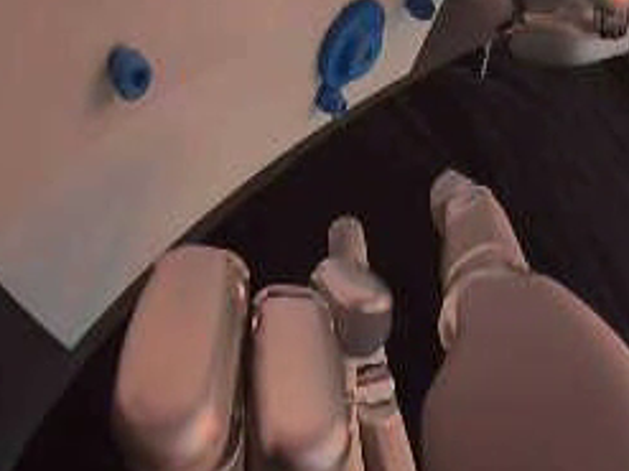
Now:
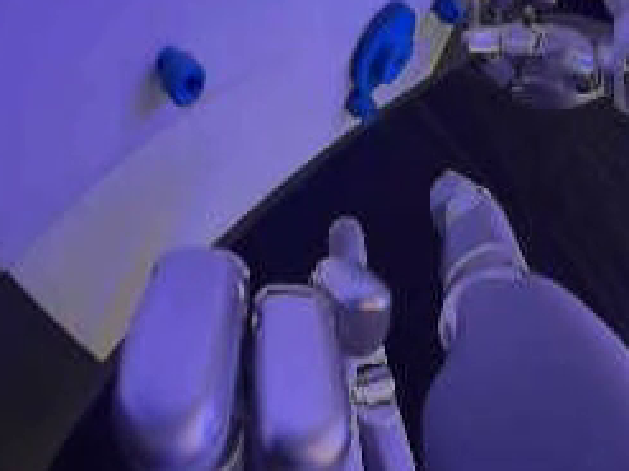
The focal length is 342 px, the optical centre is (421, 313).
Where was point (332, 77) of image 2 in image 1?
[299, 72]
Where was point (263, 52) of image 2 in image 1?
[219, 48]
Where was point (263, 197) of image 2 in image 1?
[231, 192]
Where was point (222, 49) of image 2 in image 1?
[175, 46]
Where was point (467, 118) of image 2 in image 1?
[454, 119]
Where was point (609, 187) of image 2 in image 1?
[598, 191]
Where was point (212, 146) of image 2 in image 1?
[172, 140]
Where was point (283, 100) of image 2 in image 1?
[245, 95]
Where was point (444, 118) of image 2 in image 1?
[431, 119]
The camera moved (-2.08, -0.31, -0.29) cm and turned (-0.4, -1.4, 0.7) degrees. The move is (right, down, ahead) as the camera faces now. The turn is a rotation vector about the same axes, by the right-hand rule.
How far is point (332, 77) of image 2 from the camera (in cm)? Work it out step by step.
Match in image 1: (299, 72)
Lens distortion: too large to triangulate
Estimated depth ≈ 20.7 cm
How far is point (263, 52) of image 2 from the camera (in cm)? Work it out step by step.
Match in image 1: (219, 48)
Lens distortion: too large to triangulate
Estimated depth ≈ 13.2 cm
